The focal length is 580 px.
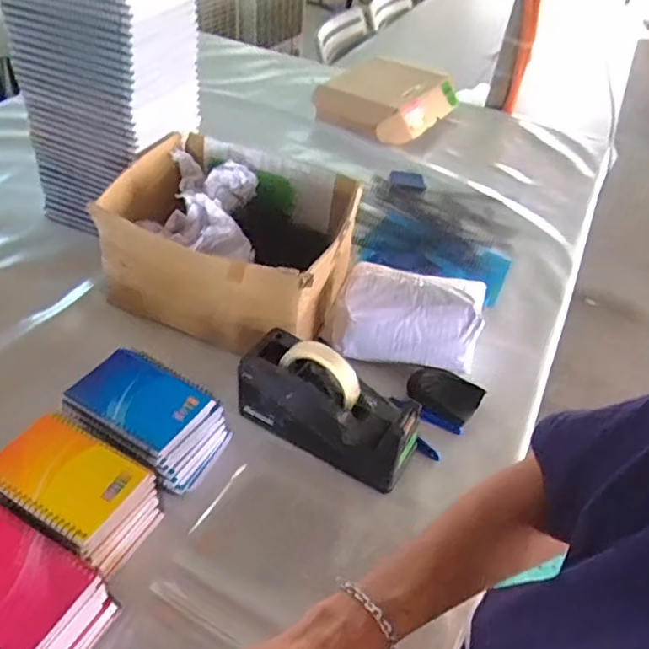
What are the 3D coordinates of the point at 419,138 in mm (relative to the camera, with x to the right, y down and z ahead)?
(188, -369, 1161)

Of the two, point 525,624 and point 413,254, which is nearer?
point 525,624

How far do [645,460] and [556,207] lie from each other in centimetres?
89.5

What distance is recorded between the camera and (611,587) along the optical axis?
0.244m

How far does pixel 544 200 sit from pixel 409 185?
25.3cm

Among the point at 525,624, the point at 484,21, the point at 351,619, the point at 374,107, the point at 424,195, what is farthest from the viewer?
the point at 484,21

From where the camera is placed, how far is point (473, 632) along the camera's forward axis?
0.307 m

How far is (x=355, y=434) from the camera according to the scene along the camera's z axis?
0.607 meters

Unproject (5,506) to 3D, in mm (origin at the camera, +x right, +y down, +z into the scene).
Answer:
(-276, 157, 505)

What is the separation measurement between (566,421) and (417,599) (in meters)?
0.152

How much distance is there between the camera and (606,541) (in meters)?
0.261

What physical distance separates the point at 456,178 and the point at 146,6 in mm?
598

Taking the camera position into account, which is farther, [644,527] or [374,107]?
[374,107]

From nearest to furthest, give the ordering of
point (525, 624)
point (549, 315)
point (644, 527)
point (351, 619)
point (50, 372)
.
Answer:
point (644, 527), point (525, 624), point (351, 619), point (50, 372), point (549, 315)

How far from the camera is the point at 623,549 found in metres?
0.249

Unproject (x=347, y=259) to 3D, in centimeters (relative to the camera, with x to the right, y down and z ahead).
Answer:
(3.6, -10.2, 91.1)

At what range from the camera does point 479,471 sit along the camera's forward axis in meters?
0.666

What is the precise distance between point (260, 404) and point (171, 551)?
172mm

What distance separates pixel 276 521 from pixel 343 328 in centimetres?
24.5

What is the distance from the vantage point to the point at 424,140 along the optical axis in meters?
1.163

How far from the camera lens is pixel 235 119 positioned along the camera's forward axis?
4.455 ft

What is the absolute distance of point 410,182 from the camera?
3.535ft
